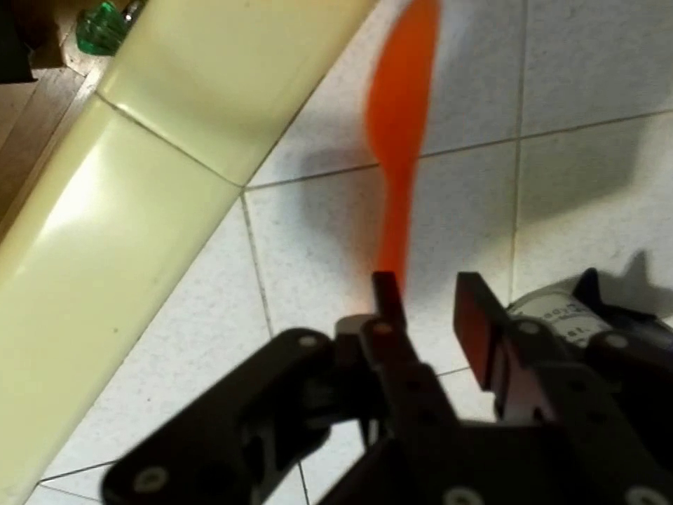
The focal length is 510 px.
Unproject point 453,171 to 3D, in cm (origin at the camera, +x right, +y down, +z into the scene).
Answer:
(4.6, -3.2, 20.0)

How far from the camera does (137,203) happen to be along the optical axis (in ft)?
0.554

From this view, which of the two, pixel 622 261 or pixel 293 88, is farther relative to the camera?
pixel 622 261

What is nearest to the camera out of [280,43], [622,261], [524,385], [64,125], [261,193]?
[524,385]

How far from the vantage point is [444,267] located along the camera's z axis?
21.8 cm

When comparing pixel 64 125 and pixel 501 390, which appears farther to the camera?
pixel 64 125

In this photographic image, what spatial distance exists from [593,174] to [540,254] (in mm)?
40

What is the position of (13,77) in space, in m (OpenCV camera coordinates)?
(-0.526, -0.285, 0.833)

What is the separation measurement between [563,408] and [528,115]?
0.453 ft

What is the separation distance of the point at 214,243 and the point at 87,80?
0.934m

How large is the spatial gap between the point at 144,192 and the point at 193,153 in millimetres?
21

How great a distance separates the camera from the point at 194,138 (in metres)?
0.165

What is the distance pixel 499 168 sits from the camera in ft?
0.672

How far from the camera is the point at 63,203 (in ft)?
0.534

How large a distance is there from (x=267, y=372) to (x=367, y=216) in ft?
0.337

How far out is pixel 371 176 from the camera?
192 millimetres

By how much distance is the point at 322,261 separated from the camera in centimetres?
20.2

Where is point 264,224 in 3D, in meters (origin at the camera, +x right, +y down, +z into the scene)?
(-0.027, -0.011, 0.190)

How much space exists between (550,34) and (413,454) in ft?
0.552

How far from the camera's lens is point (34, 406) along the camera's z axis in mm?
189

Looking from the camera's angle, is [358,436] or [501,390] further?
[358,436]

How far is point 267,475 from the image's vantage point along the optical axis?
99mm

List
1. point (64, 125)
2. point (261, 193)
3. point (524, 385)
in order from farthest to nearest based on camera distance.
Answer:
point (64, 125)
point (261, 193)
point (524, 385)
